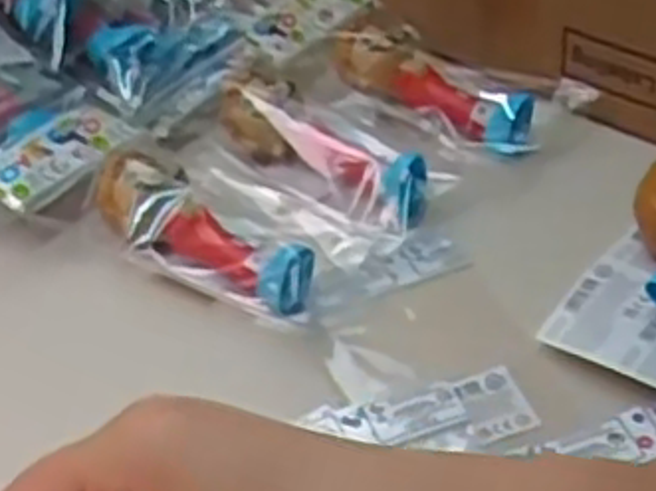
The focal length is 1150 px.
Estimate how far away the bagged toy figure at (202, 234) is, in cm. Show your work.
Edge pixels: (97, 180), (310, 304)
Real size ≈ 12.3 cm
Size in pixels = √((310 − 97)² + (304 − 180)²) = 246 px
Depth = focal length × real size ÷ size in pixels = 1150 × 12.3 ÷ 246 = 57.5 cm
